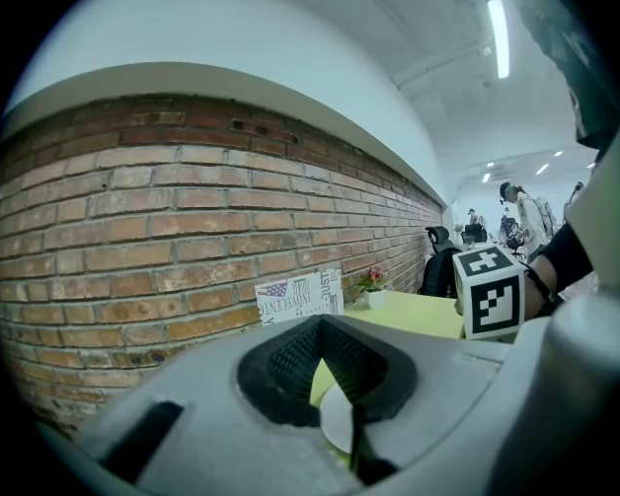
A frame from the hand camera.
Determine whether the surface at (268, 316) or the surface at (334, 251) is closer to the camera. the surface at (268, 316)
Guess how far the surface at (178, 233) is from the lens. 26.9 centimetres
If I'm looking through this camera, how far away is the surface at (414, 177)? 90.4 centimetres
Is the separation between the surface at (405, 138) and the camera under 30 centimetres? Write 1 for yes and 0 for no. 0
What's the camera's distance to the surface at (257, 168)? 37.6 centimetres
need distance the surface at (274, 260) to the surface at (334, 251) 22.2 centimetres
